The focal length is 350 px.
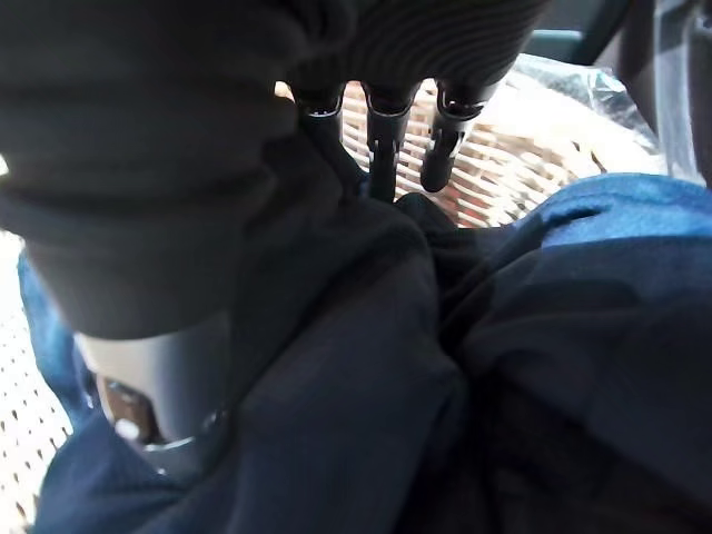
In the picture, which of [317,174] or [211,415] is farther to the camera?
[317,174]

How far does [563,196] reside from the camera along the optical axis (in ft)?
0.422

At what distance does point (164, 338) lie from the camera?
2.47 inches

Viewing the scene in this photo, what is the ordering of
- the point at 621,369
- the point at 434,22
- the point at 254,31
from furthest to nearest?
the point at 621,369 > the point at 434,22 > the point at 254,31

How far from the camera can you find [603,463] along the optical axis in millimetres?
90

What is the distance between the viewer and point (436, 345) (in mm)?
108

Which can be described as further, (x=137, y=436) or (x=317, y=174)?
(x=317, y=174)

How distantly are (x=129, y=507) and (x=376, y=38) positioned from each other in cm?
11.7

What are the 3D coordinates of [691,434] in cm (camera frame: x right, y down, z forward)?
(8.4, 3.6, 8.3)

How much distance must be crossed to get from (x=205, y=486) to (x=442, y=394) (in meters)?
0.064

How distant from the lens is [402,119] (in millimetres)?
147

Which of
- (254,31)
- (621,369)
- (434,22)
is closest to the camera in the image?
(254,31)

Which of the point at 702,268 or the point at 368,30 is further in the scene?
the point at 702,268

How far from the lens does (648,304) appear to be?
9.6 centimetres

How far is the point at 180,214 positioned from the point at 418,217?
151 mm

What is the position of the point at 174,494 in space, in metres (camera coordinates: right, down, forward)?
(-0.038, 0.048, 0.080)

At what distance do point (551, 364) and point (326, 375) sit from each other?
0.214 feet

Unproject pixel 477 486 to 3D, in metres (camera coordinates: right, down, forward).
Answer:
(0.039, 0.057, 0.099)

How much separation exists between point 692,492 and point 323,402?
9.0 cm

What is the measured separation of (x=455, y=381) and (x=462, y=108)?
0.296ft

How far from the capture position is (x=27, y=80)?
0.041 meters

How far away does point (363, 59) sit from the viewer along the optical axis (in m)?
0.082

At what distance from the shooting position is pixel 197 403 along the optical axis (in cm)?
7.2
